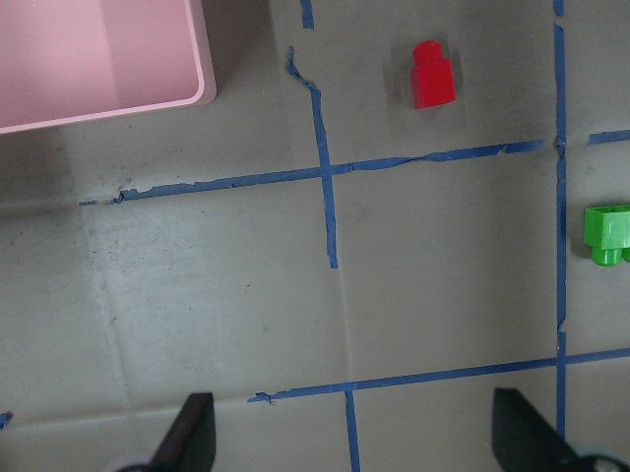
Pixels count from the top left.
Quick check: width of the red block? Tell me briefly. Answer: 0.036 meters, roughly.
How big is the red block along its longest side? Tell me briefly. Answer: Best guess, 0.058 meters.
